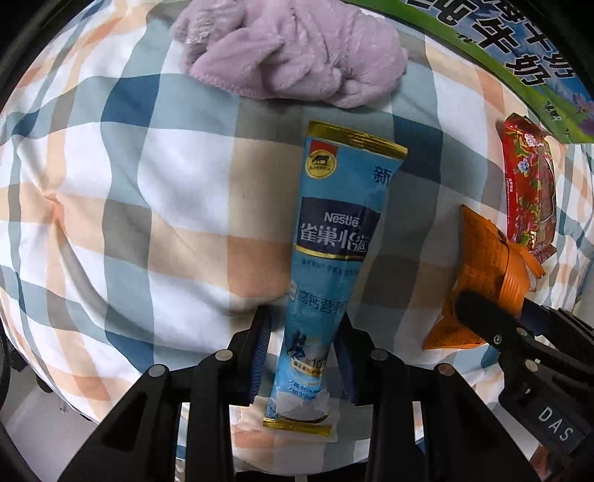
Say the depth of the spot at pixel 376,355. Use cm. Roughly is fine.
Answer:
7
Is the gap between the camera and the spot at pixel 348,407 smaller than 30 cm? (yes/no)
Answer:
Yes
quick check: the spot at pixel 429,342 or the spot at pixel 320,319 closer to cam?
Answer:
spot at pixel 320,319
Is the gap between the camera and the spot at pixel 264,307 smaller than 16 cm? (yes/no)
Answer:
Yes
distance camera the spot at pixel 372,358
Use cm. Roughly is fine.
Answer:
7
What's the range from the camera to the spot at pixel 247,410, in cm? Roughly is fine.
Answer:
13
How distant is the spot at pixel 320,319 from the spot at pixel 247,410, in cm? Roughly is fine.
Answer:
11
